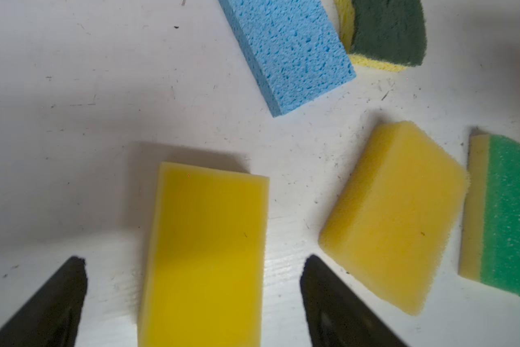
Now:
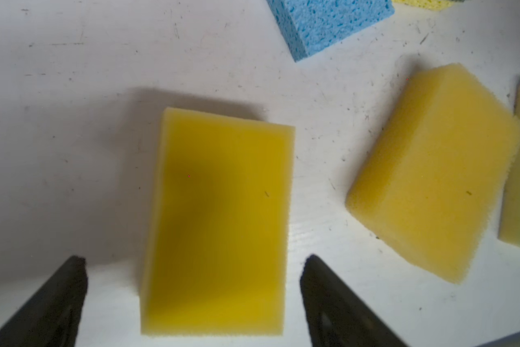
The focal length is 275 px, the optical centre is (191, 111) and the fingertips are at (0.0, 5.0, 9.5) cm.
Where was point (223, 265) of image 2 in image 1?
[209, 298]
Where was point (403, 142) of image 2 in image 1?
[365, 188]
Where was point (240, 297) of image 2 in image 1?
[223, 326]
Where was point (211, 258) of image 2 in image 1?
[199, 291]
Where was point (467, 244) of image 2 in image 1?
[423, 279]
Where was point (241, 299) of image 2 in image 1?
[224, 328]
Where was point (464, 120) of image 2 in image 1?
[416, 170]
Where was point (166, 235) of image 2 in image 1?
[161, 270]
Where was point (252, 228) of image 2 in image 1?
[233, 265]
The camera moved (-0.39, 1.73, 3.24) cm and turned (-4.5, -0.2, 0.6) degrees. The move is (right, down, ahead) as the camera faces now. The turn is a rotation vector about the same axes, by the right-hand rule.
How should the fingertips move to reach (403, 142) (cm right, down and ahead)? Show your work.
In image 1: (365, 188)
Lens distortion: small
Without the rotation = (365, 188) rotated by (4.5, 0.2, -0.6) degrees = (364, 164)
Parallax in x = 364 - 403 = -39 px
Pixels from centre = 364 - 191 = 173 px
Depth = (focal length * move right - pixels from centre * move ahead) / parallax = (275 * (-0.39) - 173 * 3.24) / (-39) = (-107.25 - 560.52) / (-39) = -667.77 / (-39) = 17.1 cm
Right of the camera = (x - centre x) * depth / focal length = (403 - 191) * 17.1 / 275 = 13.2 cm
Down from the camera = (y - centre y) * depth / focal length = (142 - 111) * 17.1 / 275 = 1.9 cm
Offset = (right, down, depth) - fingertips = (13.2, 1.9, 17.1) - (0.0, 5.0, 9.5) = (13.2, -3.1, 7.6) cm
Between the fingers? no
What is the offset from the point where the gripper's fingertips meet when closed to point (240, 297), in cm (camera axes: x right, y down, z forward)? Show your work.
In image 1: (223, 326)
Lens distortion: small
Without the rotation = (223, 326) rotated by (4.5, 0.2, -0.6) degrees = (224, 293)
Parallax in x = 224 - 240 = -16 px
Pixels from centre = 224 - 191 = 33 px
Depth = (focal length * move right - pixels from centre * move ahead) / parallax = (275 * (-0.39) - 33 * 3.24) / (-16) = (-107.25 - 106.92) / (-16) = -214.17 / (-16) = 13.4 cm
Right of the camera ~ 2.4 cm
Down from the camera ~ 8.5 cm
Offset = (right, down, depth) - fingertips = (2.4, 8.5, 13.4) - (0.0, 5.0, 9.5) = (2.4, 3.5, 3.9) cm
Between the fingers? no
